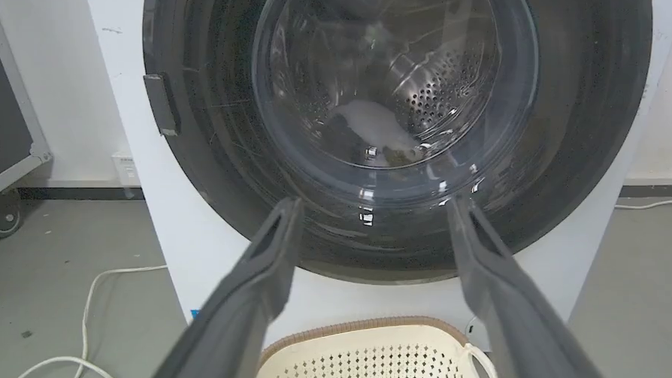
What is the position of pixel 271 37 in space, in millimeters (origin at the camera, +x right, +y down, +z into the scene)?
(-68, -162, 400)

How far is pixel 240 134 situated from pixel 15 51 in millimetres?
948

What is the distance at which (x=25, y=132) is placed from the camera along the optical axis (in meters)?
1.05

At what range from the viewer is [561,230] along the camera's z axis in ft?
1.52

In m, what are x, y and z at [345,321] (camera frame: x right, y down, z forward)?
(0.016, 0.207, 0.576)

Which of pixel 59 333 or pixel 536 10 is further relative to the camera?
pixel 59 333

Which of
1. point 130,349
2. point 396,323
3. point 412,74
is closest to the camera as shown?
point 412,74

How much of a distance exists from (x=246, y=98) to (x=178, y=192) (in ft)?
0.50

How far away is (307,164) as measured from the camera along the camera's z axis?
0.47 meters

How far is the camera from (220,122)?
41.0 centimetres

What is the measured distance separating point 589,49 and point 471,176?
18.6 cm

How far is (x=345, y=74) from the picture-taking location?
1.434 ft

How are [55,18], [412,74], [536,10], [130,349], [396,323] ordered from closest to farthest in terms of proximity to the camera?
[536,10]
[412,74]
[396,323]
[130,349]
[55,18]

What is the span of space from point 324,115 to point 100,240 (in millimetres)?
845

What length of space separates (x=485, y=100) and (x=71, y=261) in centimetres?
101.4

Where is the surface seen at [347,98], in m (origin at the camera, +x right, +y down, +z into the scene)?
(0.015, -0.111, 0.452)

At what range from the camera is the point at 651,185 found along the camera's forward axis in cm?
98.3

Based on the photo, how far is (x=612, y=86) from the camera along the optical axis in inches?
12.72

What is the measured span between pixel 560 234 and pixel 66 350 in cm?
87.0

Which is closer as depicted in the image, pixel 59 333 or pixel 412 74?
pixel 412 74

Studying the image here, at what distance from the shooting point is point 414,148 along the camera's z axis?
0.47 m

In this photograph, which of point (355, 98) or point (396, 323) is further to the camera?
point (396, 323)

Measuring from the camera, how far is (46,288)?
87.2cm
